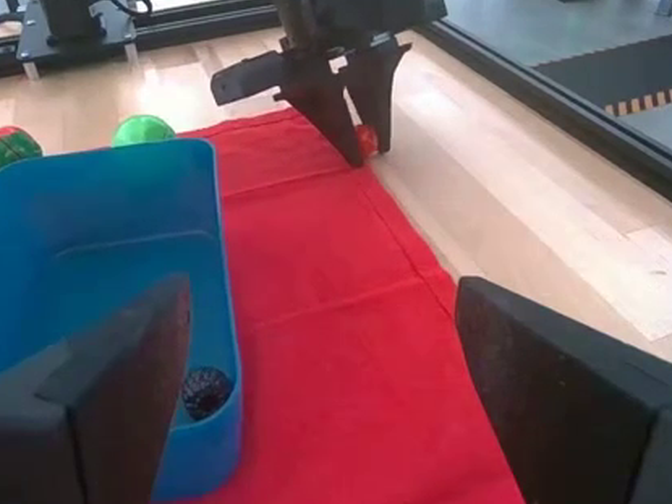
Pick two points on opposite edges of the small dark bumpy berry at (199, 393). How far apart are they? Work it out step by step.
Physical size: about 2.2 cm
Opposite edges: (186, 407), (222, 372)
Apparent size = sqrt((222 - 186)^2 + (407 - 372)^2) = 50 px
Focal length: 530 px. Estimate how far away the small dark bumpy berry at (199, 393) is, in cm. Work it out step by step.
Distance from the camera = focal length * physical size / apparent size = 530 * 2.2 / 50 = 23.3 cm
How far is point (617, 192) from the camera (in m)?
0.355
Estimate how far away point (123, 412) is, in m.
0.073
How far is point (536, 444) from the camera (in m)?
0.079
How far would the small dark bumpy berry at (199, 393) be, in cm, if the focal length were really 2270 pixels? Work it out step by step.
Distance from the camera = focal length * physical size / apparent size = 2270 * 2.2 / 50 = 99.9 cm
